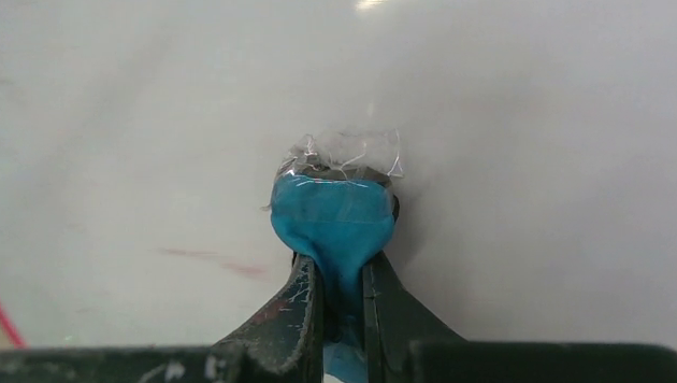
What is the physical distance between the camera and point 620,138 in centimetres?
11.7

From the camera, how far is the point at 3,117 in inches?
7.61

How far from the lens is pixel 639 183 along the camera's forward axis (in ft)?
0.396

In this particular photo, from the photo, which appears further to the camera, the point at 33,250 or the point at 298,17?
the point at 33,250

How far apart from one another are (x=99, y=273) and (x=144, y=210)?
0.055 m

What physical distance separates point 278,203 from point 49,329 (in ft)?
0.689

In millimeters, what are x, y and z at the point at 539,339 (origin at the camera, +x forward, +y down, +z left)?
(156, 51, -70)

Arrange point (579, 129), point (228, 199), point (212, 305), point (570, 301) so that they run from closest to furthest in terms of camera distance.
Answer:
point (579, 129) → point (570, 301) → point (228, 199) → point (212, 305)

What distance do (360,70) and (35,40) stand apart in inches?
4.70

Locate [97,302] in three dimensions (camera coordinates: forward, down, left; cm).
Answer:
(23.5, 5.5, 11.9)

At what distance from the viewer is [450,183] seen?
0.140 metres

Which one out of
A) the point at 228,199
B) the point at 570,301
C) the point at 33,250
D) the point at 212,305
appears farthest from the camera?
the point at 33,250

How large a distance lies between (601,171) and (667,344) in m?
0.066

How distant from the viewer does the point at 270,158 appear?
15.8cm

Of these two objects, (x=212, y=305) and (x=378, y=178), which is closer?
(x=378, y=178)

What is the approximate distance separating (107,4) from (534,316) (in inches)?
6.79

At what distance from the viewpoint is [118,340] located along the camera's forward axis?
0.805 feet

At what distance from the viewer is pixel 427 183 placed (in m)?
0.143

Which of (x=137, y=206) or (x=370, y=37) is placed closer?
(x=370, y=37)

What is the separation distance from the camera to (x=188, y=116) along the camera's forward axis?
0.162 m

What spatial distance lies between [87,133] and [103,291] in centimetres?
8.5

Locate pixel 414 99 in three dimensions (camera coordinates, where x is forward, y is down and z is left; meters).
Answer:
(0.132, -0.026, -0.022)

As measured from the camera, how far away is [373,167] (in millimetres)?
146
